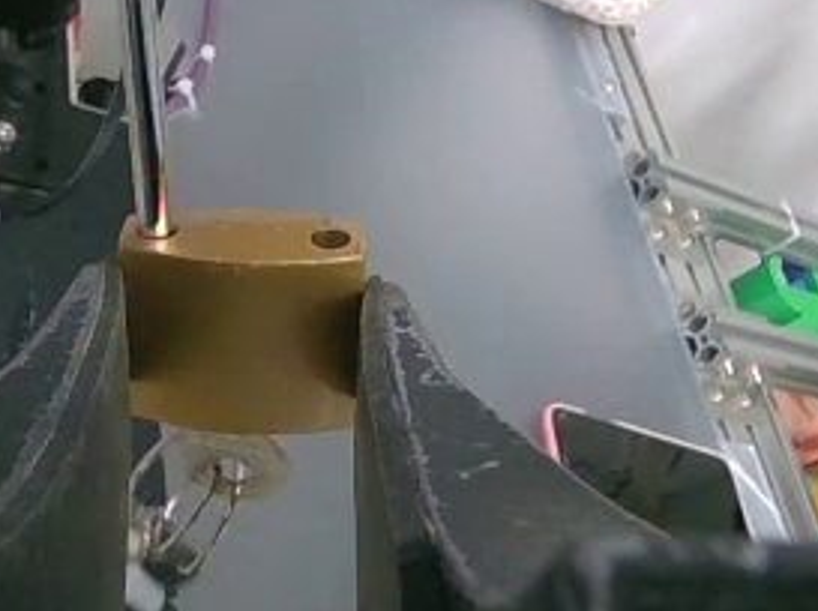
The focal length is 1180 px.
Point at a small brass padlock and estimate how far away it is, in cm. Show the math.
Position in the image: (241, 306)
Edges: (244, 211), (244, 432)
Size in pixels = 432 - 211 = 221 px
True size ≈ 2.7 cm
Distance = focal length × true size / size in pixels = 1180 × 2.7 / 221 = 14.4 cm
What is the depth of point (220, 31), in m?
0.616
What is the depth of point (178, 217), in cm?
14.9
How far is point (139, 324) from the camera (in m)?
0.123
